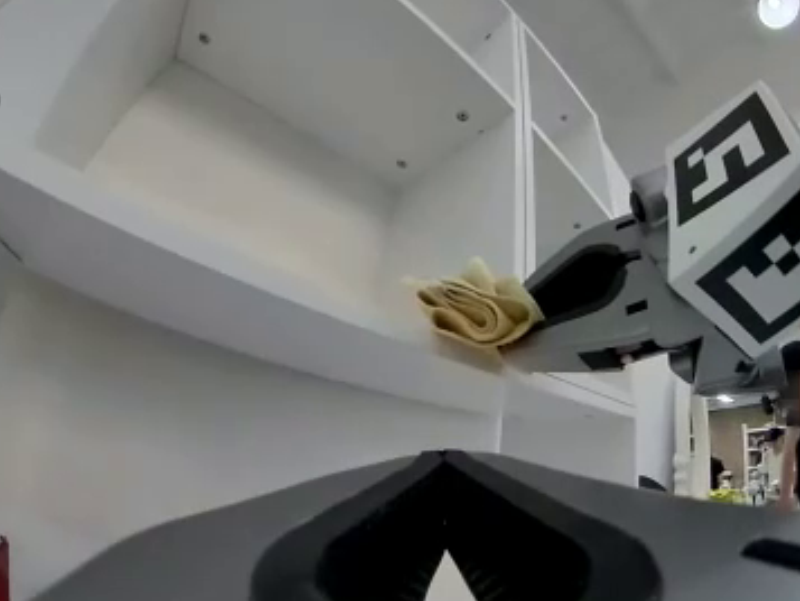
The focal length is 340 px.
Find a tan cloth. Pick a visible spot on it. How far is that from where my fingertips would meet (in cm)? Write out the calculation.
Where the fingertips would meet: at (460, 434), depth ≈ 11.0 cm
Tan cloth: at (487, 310), depth ≈ 20.3 cm
Ahead = object depth - fingertip depth = 20.3 - 11.0 = 9.3 cm
Right of the fingertips ≈ 2.3 cm
Down from the fingertips ≈ -3.4 cm
Total distance = sqrt(ahead^2 + right^2 + down^2) = sqrt(9.3^2 + 2.3^2 + (-3.4)^2) = 10.2 cm
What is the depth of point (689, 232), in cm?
11.0
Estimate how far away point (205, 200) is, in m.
0.343
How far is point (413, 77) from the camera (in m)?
0.357
